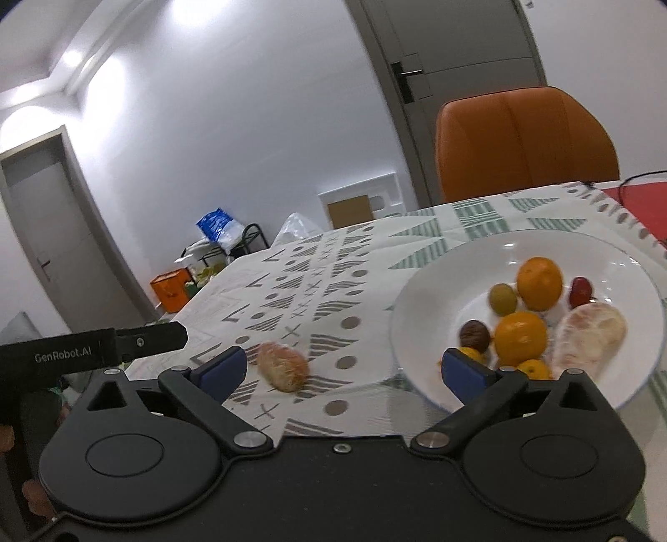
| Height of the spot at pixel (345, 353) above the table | 0.0 centimeters |
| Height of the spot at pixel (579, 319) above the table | 2.4 centimeters |
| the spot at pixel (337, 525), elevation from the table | 13.3 centimeters |
